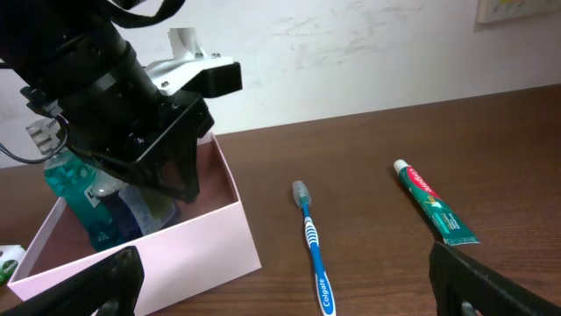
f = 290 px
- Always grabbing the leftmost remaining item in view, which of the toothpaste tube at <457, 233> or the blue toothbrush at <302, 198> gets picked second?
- the toothpaste tube
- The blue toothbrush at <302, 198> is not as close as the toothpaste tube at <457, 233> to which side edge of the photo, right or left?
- right
